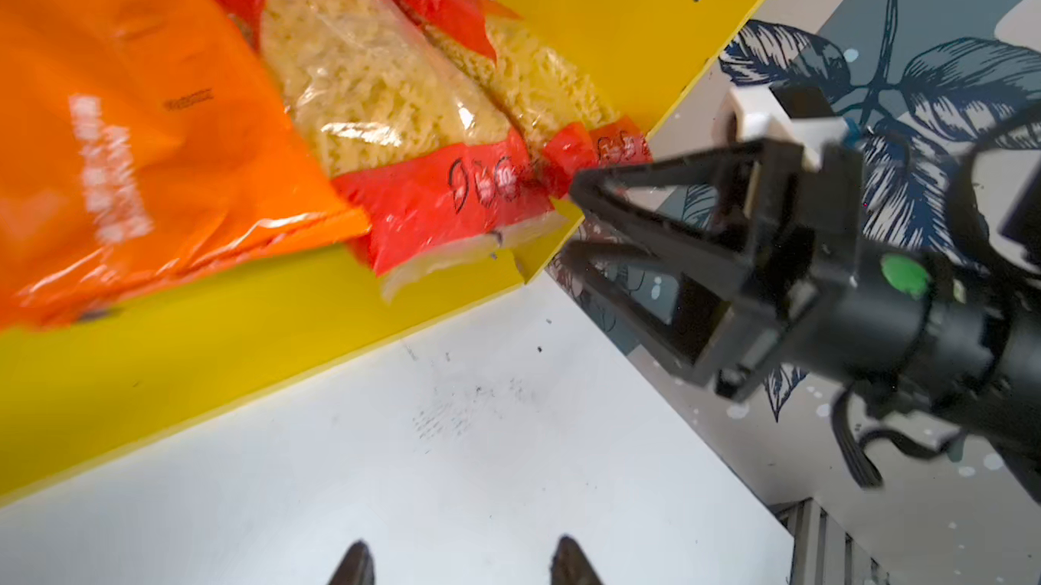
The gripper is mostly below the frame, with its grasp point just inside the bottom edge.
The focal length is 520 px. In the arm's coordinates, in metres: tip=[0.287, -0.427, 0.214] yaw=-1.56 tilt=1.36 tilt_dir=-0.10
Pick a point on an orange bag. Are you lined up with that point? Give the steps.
Orange bag: at (15, 144)
Where the gripper would land if lowered vertically: below the picture
Offset right in the picture ≈ -0.115 m
Offset up in the picture ≈ 0.080 m
Picture right, in the arm's axes = (cos(yaw), sin(yaw)) = (cos(-1.56), sin(-1.56)) = (0.011, -1.000)
Picture up, in the arm's axes = (-sin(yaw), cos(yaw)) = (1.000, 0.011)
Move = offset right × picture right + offset up × picture up = -0.115 × (0.011, -1.000) + 0.080 × (1.000, 0.011) = (0.079, 0.116) m
Target = tip + move = (0.287, -0.427) + (0.079, 0.116) = (0.366, -0.311) m
Length of the move = √(0.079² + 0.116²) = 0.140 m
Lined up (within 0.02 m)? 0.140 ≥ 0.02, so no
